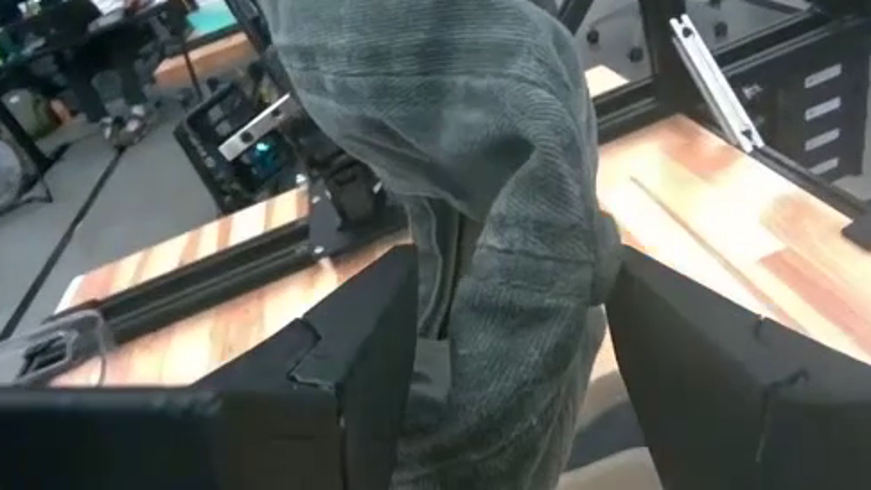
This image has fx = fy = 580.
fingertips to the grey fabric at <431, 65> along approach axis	0.007 m
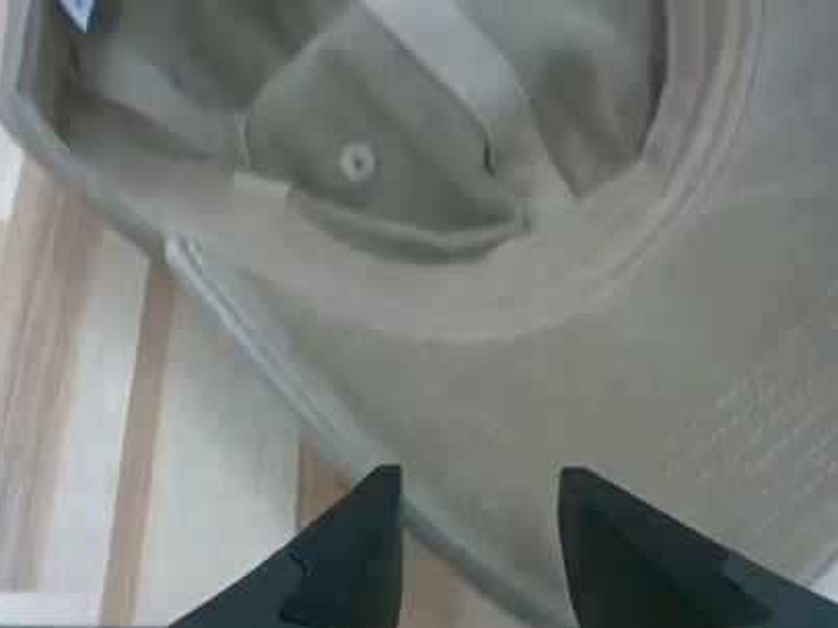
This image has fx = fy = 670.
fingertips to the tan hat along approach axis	0.059 m
